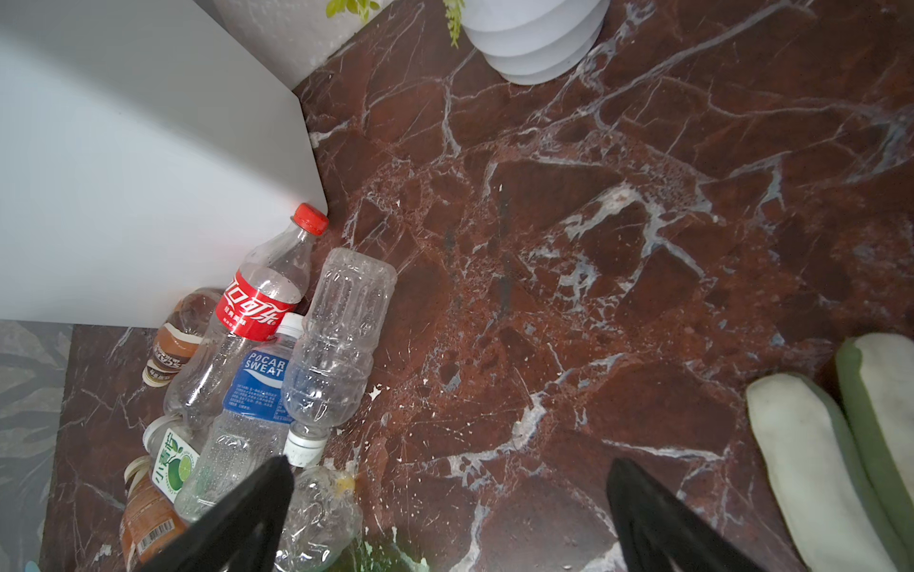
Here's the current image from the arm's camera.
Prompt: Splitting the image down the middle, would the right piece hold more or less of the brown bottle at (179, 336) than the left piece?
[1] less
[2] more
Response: [1]

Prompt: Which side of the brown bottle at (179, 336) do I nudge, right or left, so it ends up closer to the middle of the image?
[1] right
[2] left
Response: [2]

